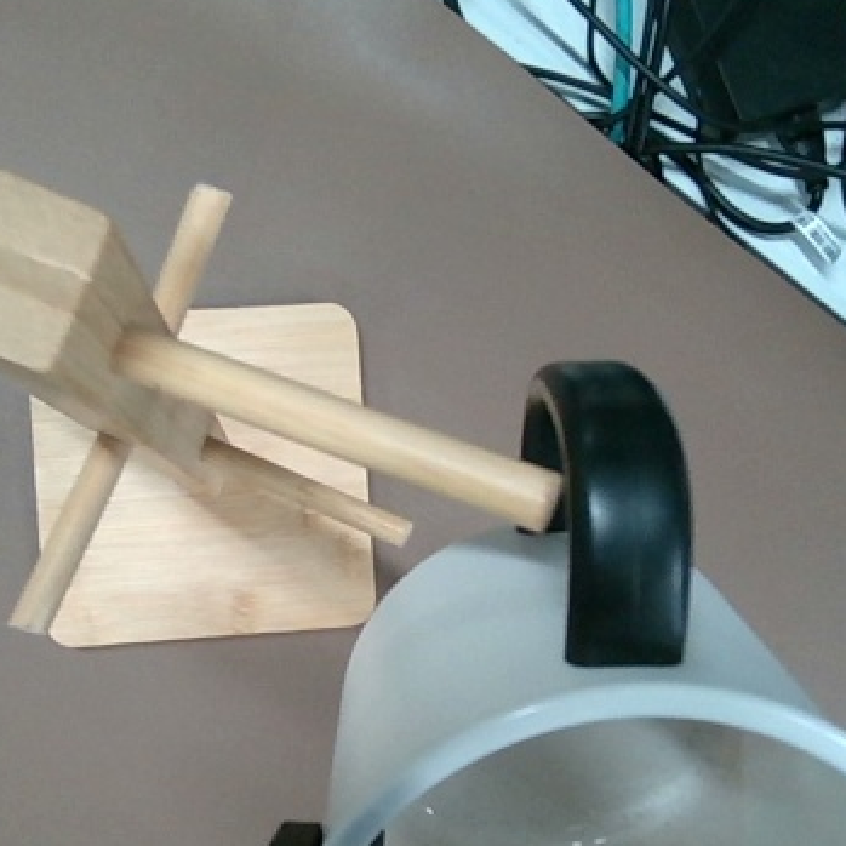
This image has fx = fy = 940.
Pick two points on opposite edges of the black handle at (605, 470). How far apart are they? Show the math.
Real size ≈ 4.8 cm
Opposite edges: (583, 362), (647, 665)
Size in pixels = sqrt((647 - 583)^2 + (665 - 362)^2) = 310 px
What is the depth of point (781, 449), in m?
0.498
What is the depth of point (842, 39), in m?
0.471
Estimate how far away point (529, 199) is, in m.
0.483
